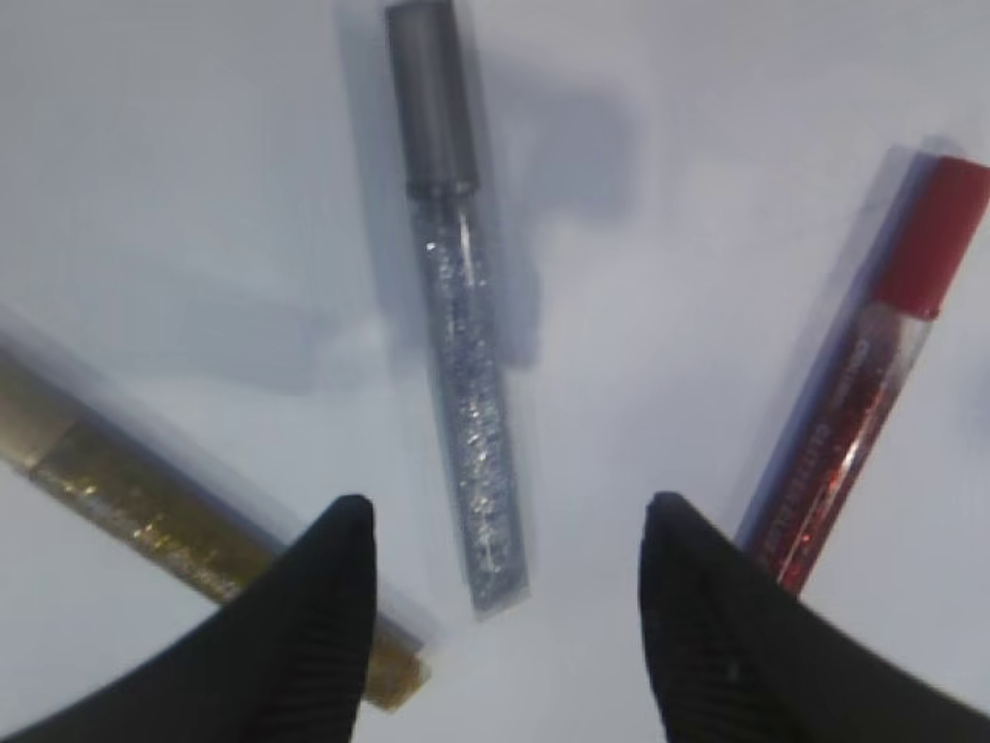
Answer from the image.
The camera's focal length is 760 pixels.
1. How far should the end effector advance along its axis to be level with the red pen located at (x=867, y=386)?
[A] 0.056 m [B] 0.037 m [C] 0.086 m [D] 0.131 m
[A] 0.056 m
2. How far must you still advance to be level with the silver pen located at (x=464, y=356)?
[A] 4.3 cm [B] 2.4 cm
[A] 4.3 cm
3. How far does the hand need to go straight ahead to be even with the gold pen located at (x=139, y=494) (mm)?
27 mm
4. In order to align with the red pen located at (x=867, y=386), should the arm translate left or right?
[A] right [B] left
[A] right
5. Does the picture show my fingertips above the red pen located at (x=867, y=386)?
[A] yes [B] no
[B] no
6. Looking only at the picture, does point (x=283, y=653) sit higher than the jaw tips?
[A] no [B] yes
[A] no
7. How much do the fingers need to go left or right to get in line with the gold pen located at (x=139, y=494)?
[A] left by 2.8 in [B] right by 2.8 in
[A] left by 2.8 in
